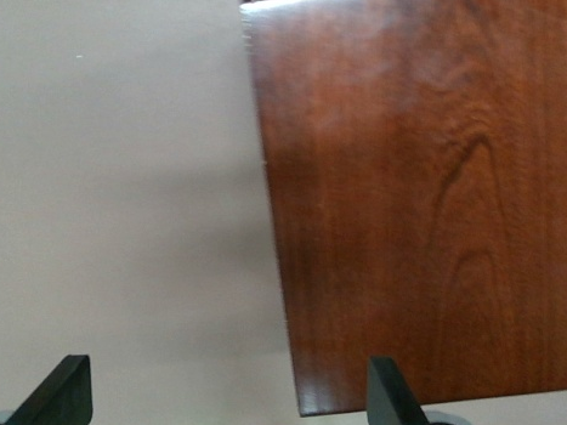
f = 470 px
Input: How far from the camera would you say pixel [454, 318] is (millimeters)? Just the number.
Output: 392
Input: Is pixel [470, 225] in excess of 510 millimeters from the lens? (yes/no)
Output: no
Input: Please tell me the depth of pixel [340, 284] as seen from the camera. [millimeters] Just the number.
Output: 377
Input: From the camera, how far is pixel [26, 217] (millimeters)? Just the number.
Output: 570
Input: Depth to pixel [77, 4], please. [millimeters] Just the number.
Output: 492
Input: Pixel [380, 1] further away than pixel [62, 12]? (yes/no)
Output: no
